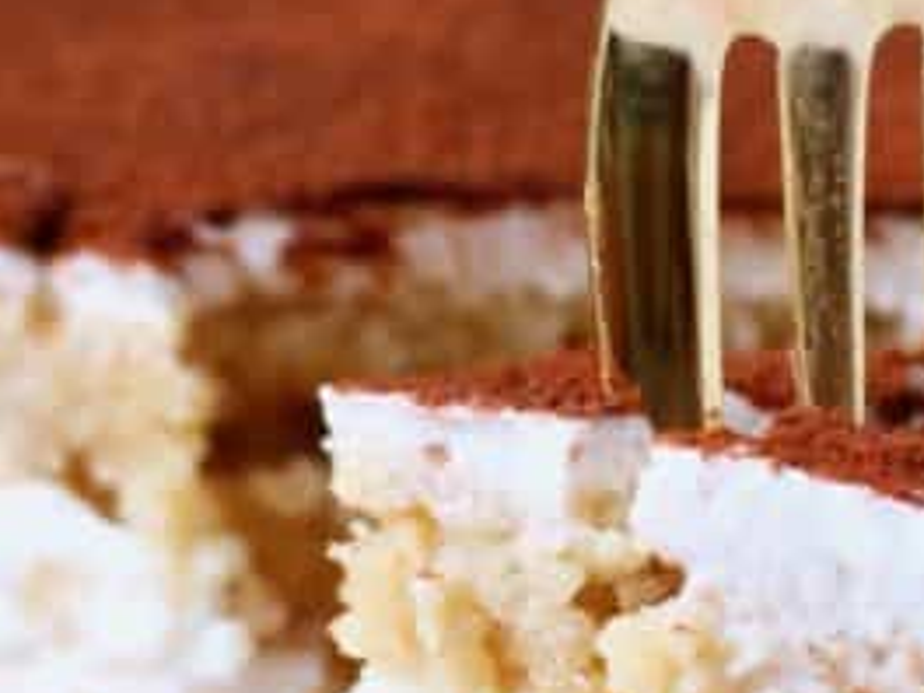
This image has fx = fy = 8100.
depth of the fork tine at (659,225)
Estimated at 353 mm.
